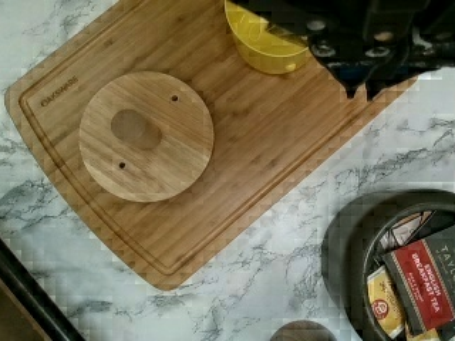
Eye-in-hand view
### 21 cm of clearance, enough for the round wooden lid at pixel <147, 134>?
yes

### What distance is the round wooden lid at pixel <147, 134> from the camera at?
0.425 m

